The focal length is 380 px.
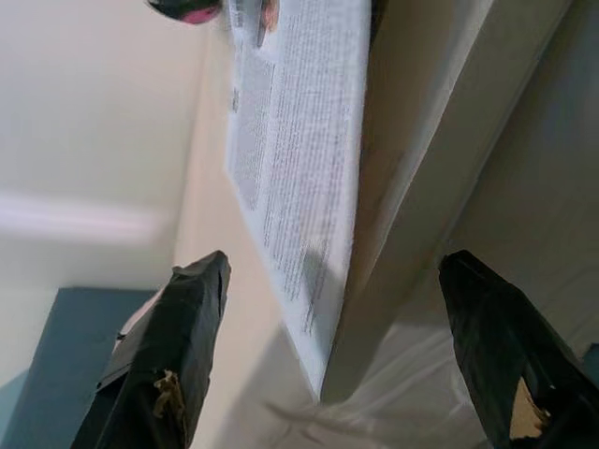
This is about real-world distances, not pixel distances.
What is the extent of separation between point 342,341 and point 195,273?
0.048 metres

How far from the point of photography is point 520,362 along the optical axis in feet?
0.220

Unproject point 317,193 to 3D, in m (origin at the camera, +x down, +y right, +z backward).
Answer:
(-0.009, 0.006, -0.125)

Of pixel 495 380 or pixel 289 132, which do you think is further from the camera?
pixel 289 132

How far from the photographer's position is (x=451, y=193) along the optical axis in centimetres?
8.6

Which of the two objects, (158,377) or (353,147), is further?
(353,147)

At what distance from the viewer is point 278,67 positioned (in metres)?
0.178

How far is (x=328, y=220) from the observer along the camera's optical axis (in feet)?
0.371

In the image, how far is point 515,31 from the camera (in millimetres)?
68

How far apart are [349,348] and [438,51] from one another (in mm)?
81

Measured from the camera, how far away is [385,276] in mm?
96

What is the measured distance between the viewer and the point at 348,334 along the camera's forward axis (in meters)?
0.108

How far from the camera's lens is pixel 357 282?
0.100 meters

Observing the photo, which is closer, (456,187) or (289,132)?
(456,187)

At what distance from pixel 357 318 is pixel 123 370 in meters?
0.062

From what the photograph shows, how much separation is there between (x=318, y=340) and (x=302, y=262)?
0.031 metres

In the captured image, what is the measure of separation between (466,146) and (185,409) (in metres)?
0.075

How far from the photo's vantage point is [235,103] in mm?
267

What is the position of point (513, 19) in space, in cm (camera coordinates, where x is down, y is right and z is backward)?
(-3.6, 3.8, -6.7)

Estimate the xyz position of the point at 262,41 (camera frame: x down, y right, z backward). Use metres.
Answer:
(-0.099, -0.020, -0.208)

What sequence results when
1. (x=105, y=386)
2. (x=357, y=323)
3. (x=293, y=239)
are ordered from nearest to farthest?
1. (x=105, y=386)
2. (x=357, y=323)
3. (x=293, y=239)

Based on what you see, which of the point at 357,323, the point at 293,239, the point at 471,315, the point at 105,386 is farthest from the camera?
the point at 293,239

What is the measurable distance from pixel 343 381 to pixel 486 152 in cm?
8.0
